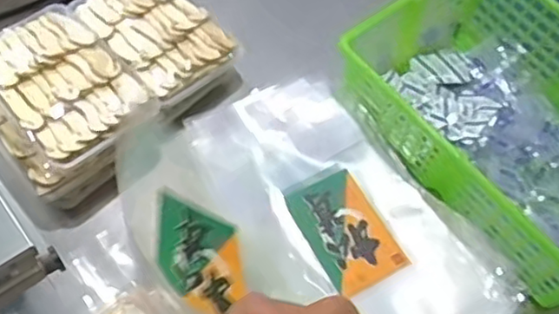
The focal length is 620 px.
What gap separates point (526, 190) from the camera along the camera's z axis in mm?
703

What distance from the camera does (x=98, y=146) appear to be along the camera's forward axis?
60.4cm

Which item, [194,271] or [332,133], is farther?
[332,133]

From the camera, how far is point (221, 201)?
616 mm

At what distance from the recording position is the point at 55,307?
0.563m

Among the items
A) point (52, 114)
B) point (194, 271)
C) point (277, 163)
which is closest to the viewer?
point (194, 271)

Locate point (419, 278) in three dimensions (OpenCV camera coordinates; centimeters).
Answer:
(12.9, 11.5, 60.5)

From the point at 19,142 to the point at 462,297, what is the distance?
463mm

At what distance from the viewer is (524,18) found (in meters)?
0.743

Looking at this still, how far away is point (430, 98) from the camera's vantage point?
0.731 meters

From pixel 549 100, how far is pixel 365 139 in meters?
0.212

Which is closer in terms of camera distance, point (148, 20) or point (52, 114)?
point (52, 114)

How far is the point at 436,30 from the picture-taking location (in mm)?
778

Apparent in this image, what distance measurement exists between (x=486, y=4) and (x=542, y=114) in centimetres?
13.8

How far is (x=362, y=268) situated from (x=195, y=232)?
0.224 metres

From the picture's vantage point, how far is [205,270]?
1.500 ft

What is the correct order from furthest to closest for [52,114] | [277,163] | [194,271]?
[277,163] > [52,114] > [194,271]

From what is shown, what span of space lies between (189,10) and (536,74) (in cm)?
39.2

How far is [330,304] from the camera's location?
37.2 centimetres

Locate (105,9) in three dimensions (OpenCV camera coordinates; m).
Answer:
(-0.201, -0.167, 0.712)

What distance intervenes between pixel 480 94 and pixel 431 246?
0.207 metres

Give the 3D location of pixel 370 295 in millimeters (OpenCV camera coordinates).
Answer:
(85, 135, 610)

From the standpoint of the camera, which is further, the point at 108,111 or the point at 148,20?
the point at 148,20
